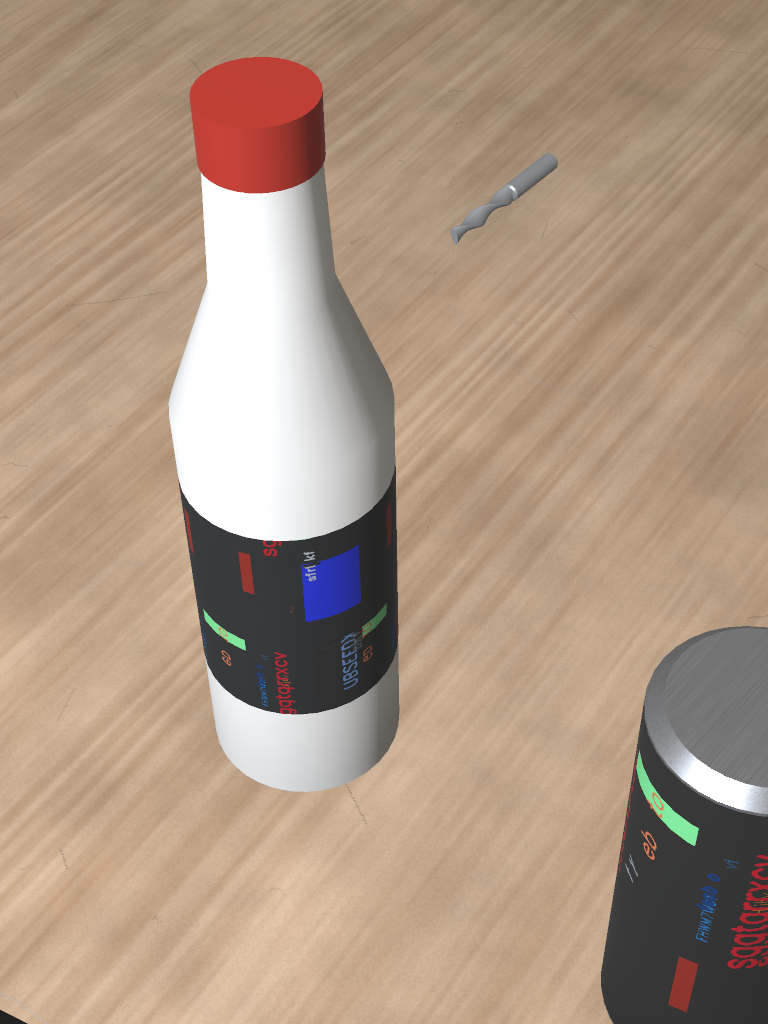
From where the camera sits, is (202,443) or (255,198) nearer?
(255,198)

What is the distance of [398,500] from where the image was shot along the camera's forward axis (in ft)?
1.98

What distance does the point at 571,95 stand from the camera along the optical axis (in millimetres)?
792

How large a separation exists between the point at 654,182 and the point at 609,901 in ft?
1.22

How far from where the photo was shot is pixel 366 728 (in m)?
0.50

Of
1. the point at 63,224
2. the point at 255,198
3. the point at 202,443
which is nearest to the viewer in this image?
the point at 255,198

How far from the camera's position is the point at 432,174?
0.75 meters

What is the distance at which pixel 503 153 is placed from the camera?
0.76m

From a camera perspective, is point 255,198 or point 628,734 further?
point 628,734

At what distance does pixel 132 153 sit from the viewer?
0.76m

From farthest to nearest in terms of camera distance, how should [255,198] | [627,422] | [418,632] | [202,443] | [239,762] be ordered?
[627,422], [418,632], [239,762], [202,443], [255,198]

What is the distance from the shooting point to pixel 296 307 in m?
0.40

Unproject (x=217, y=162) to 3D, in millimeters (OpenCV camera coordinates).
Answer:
(-37, -79, 368)

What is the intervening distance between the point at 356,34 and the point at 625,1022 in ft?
1.81

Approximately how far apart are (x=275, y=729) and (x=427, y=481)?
0.15 meters

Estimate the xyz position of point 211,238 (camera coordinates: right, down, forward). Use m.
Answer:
(-0.041, -0.065, 0.387)

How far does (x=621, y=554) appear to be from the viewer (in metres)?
0.58

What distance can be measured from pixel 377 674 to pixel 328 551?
0.216ft

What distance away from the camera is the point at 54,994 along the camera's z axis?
0.47m

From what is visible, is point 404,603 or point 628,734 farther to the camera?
point 404,603

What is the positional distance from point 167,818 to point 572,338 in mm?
270

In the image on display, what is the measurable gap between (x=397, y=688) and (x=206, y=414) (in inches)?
5.48

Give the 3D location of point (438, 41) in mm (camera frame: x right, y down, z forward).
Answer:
(28, -238, 829)
